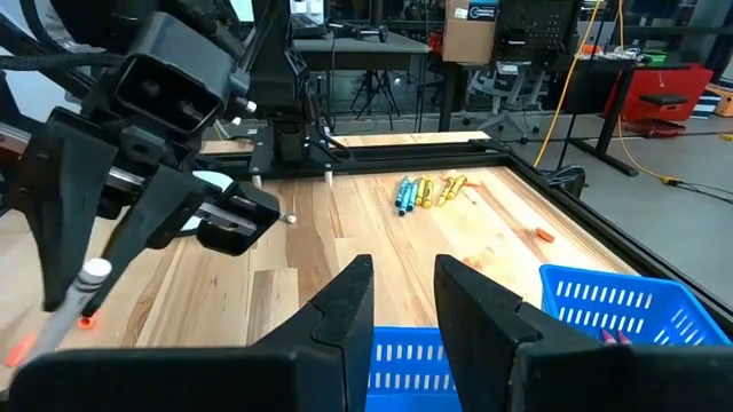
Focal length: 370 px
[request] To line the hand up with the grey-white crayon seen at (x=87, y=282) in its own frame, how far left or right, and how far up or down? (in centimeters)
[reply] The gripper should go 13.0 centimeters left and 2.8 centimeters down.
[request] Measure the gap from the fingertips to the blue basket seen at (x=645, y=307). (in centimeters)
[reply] Estimated at 29.3 centimeters.
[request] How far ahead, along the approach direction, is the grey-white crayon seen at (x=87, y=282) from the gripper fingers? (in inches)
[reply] It's 1.4 inches.
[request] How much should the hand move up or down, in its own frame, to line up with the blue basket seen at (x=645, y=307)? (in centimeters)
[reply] In gripper coordinates, the vertical correction needed to align with the blue basket seen at (x=645, y=307) is 12.9 centimeters down.
